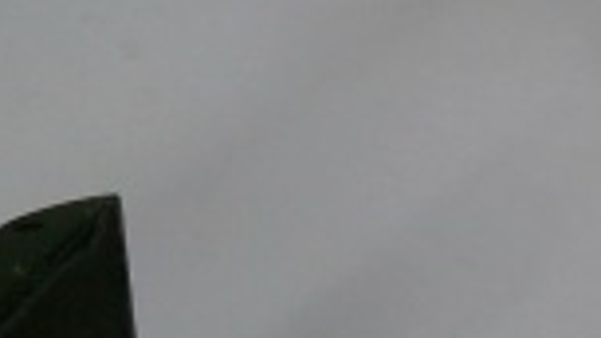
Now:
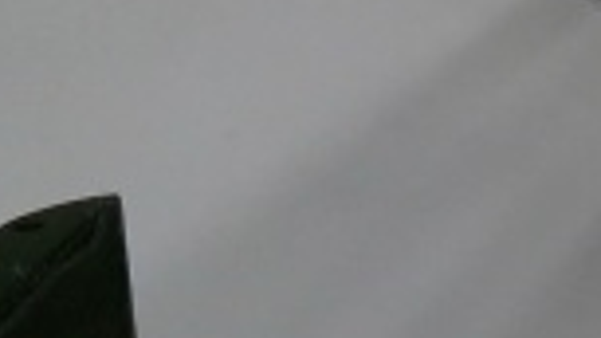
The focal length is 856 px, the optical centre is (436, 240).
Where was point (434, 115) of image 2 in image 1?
[560, 188]
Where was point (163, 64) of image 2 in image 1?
[303, 118]
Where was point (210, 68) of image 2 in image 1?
[348, 125]
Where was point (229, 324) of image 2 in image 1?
out of view
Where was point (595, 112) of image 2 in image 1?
out of view
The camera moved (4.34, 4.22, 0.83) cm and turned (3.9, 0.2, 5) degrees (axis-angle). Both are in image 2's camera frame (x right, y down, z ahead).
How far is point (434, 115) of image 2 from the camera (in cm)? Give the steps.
Same point in image 1: (560, 188)
Lens distortion: small
Without the rotation = (560, 188) rotated by (-3.9, -0.2, -5) degrees = (554, 236)
Disparity in y = 236 - 115 = 121 px
Pixels from centre = 236 - 240 = -4 px
Depth = (focal length * move down - pixels from centre * move ahead) / disparity = (856 * 4.22 - (-4) * 0.83) / 121 = (3612.32 - (-3.32)) / 121 = 3615.64 / 121 = 29.9 cm
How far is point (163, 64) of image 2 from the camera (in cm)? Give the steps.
Same point in image 1: (303, 118)
Lens distortion: small
Without the rotation = (303, 118) rotated by (-3.9, -0.2, -5) degrees = (293, 189)
Disparity in x = 293 - 163 = 130 px
Pixels from centre = 293 - 436 = -143 px
Depth = (focal length * move right - pixels from centre * move ahead) / disparity = (856 * 4.34 - (-143) * 0.83) / 130 = (3715.04 - (-118.69)) / 130 = 3833.73 / 130 = 29.5 cm
